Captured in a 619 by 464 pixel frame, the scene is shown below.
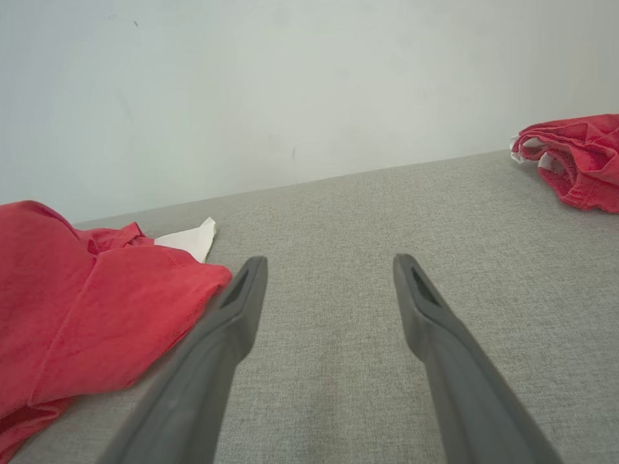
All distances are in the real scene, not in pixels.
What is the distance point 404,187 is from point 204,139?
0.40m

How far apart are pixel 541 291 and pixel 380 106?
423mm

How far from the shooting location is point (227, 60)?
20.81 inches

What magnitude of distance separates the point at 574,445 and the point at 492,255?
0.421ft

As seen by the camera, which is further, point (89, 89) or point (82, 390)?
point (89, 89)

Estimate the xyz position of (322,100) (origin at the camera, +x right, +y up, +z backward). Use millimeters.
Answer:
(23, 216, -535)

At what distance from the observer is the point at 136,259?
0.25 metres

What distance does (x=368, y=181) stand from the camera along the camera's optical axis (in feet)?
1.26

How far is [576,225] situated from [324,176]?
426 millimetres

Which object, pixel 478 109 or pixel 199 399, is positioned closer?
pixel 199 399

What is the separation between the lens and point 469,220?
0.843ft

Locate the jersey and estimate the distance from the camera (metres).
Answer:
(89, 302), 0.212 metres

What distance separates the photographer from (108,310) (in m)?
0.21

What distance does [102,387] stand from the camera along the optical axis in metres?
0.19

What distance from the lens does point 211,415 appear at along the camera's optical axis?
0.07 metres

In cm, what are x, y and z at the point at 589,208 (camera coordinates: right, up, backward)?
(22.2, 2.0, -22.8)

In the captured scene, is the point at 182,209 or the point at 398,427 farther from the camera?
the point at 182,209

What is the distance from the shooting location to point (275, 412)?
163 mm
